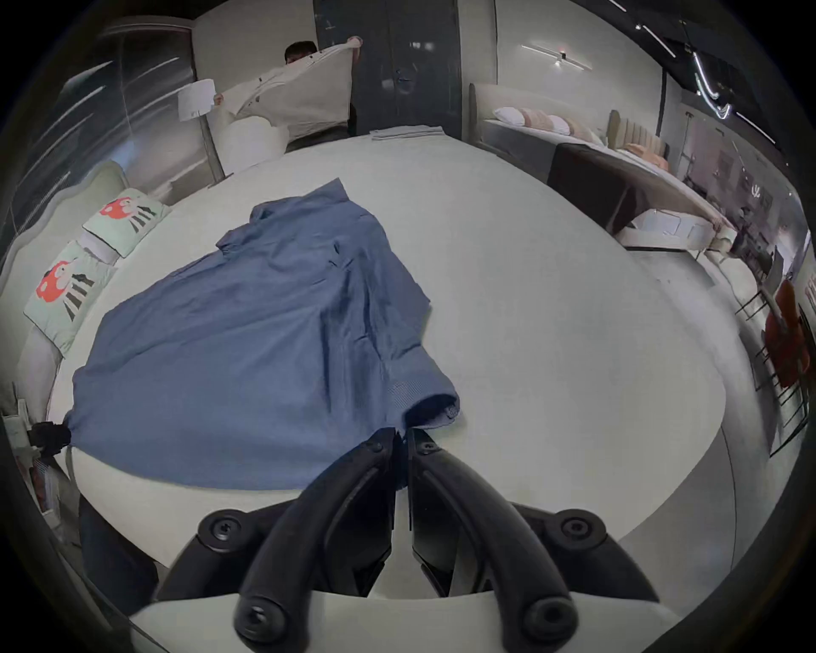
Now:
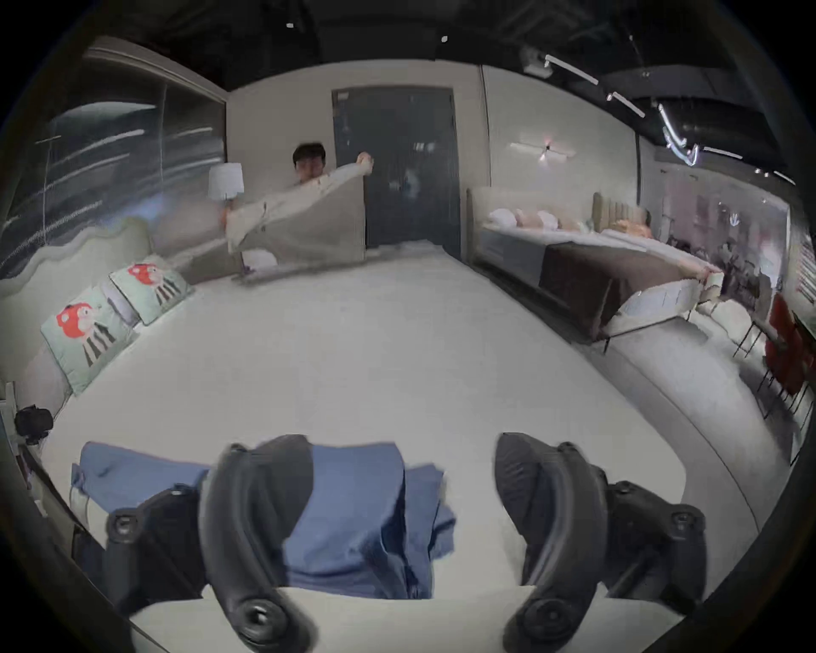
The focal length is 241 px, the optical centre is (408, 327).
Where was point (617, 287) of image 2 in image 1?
[633, 195]
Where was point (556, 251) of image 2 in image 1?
[567, 151]
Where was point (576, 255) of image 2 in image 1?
[590, 157]
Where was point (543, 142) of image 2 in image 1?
[558, 49]
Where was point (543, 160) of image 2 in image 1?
[557, 67]
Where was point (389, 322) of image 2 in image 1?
[378, 182]
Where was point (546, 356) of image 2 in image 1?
[569, 221]
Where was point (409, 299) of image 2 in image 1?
[403, 165]
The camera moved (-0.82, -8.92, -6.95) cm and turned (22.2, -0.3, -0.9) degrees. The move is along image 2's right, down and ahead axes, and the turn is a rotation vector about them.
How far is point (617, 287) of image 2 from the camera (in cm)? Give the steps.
In image 1: (633, 195)
Lens distortion: too large to triangulate
Depth ≈ 97.9 cm
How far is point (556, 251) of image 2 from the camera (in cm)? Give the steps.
In image 1: (567, 151)
Lens distortion: too large to triangulate
Depth ≈ 143.0 cm
